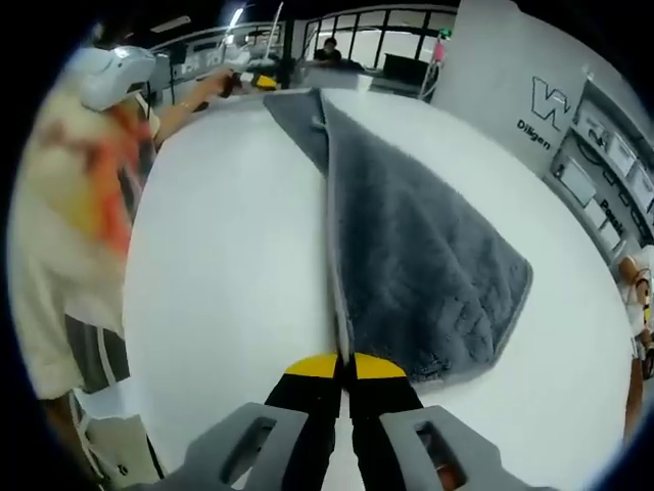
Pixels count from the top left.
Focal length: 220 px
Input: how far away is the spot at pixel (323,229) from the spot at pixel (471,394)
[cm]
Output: Straight line: 19 cm.
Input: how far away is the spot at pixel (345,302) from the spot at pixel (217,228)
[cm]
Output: Straight line: 14 cm.
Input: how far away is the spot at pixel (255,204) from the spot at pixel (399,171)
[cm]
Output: Straight line: 19 cm.
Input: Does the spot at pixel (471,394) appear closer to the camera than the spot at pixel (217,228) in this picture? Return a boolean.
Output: true
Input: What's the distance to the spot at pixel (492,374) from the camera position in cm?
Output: 12 cm from the camera.
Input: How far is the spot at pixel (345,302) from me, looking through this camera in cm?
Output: 15 cm or so.
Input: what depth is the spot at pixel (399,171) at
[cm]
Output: Looks like 28 cm.
